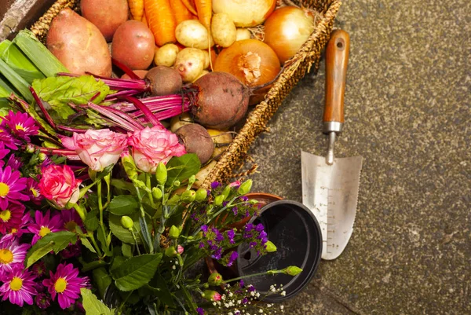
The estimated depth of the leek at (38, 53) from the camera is 869 millimetres.
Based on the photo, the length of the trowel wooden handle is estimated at 134 millimetres.
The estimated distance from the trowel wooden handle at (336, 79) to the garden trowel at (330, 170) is 121 millimetres.
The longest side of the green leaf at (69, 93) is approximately 82 millimetres.
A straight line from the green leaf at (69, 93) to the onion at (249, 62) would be 229 millimetres long.
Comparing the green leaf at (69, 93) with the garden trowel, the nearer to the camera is the green leaf.
